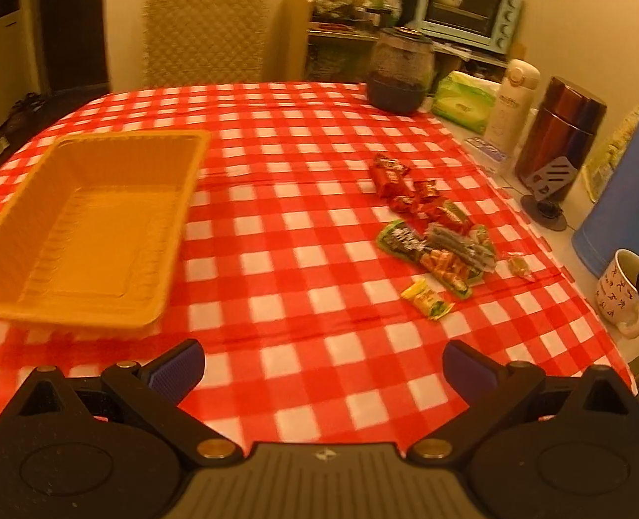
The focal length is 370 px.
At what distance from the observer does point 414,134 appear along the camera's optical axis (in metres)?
0.618

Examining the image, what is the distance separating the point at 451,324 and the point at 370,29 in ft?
3.861

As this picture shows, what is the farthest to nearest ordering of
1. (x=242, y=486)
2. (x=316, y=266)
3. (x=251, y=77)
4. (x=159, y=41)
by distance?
(x=251, y=77)
(x=159, y=41)
(x=316, y=266)
(x=242, y=486)

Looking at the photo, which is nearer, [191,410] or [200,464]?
[200,464]

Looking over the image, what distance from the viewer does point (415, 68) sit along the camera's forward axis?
2.009 feet

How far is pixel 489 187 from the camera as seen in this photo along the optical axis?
518 mm

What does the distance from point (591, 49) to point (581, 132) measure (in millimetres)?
804

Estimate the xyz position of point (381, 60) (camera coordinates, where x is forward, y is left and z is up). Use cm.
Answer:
(62.5, -11.7, 37.9)

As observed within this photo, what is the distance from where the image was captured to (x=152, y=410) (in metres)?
0.072

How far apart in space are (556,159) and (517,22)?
1150 mm

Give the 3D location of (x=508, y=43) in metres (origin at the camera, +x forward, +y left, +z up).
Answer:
(1.189, -0.782, 0.892)

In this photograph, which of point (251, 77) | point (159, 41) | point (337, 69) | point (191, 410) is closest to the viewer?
point (191, 410)

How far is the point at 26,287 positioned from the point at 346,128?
1.732ft

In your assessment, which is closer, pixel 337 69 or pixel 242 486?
pixel 242 486

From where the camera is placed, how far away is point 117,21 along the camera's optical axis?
1086 millimetres

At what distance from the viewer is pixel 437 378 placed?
29.2 centimetres

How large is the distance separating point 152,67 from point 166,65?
5.1cm

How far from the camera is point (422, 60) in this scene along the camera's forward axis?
23.88 inches

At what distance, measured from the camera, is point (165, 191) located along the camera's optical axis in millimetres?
421

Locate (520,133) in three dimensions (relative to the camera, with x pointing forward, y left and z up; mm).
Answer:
(595, -380, 237)

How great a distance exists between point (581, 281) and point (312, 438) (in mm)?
406

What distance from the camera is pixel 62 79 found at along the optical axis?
7.739 ft

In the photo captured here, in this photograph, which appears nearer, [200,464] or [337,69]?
[200,464]
